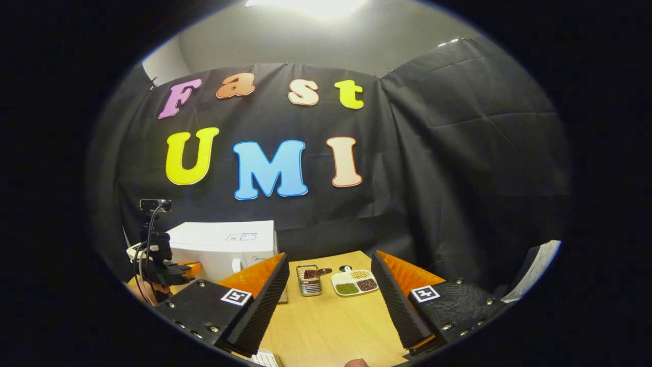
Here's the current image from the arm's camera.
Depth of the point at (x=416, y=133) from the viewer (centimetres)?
about 79.2 centimetres
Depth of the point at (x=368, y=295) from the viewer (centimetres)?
about 40.2 centimetres
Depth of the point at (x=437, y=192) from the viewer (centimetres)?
about 70.9 centimetres
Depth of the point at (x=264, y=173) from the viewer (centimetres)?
about 71.0 centimetres
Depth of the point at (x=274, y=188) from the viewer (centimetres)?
about 72.2 centimetres
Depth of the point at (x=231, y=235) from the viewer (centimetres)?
about 43.3 centimetres
